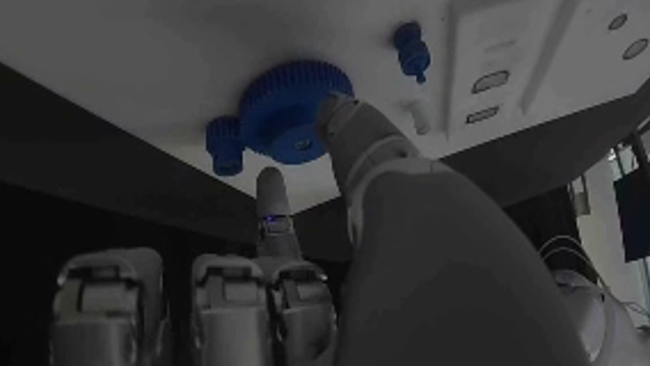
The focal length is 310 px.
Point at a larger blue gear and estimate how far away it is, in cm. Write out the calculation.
Position in the image: (275, 108)
Edge pixels: (268, 155), (313, 62)
Apparent span = sqrt((313 - 268)^2 + (155 - 62)^2) = 103 px
Actual span: about 4.6 cm
Depth = focal length * actual span / apparent span = 310 * 4.6 / 103 = 13.8 cm
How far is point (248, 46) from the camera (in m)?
0.114
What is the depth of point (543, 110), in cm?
22.5
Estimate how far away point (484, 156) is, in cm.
30.9
